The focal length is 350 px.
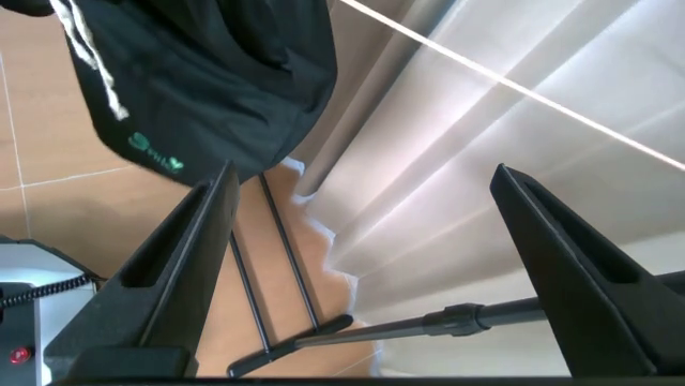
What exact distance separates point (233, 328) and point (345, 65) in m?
0.804

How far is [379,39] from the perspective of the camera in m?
0.753

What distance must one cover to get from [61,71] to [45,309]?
2.766ft

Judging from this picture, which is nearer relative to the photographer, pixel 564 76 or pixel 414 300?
pixel 564 76

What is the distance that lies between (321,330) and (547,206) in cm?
102.6

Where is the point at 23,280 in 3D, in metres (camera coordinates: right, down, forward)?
(-0.641, 0.172, 0.680)

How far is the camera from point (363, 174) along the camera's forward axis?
905mm

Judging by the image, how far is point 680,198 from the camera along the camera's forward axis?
342mm

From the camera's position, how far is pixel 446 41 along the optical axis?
551mm

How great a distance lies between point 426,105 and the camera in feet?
2.159

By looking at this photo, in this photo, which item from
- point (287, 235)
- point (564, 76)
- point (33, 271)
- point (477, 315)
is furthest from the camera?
point (287, 235)

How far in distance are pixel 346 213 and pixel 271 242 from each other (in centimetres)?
28.5

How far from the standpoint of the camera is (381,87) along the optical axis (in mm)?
748

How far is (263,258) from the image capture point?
3.716ft

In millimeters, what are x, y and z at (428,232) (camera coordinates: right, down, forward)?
(200, 86, 785)

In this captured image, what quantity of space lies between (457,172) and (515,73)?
0.584 ft

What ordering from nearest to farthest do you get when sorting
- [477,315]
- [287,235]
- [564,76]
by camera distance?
[477,315], [564,76], [287,235]

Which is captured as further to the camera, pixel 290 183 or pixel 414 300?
pixel 290 183

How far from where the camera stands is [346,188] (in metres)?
0.984

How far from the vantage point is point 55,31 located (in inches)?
45.93

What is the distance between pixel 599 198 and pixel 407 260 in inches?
20.38

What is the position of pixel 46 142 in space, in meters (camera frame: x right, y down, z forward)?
(-0.890, -0.159, 1.021)
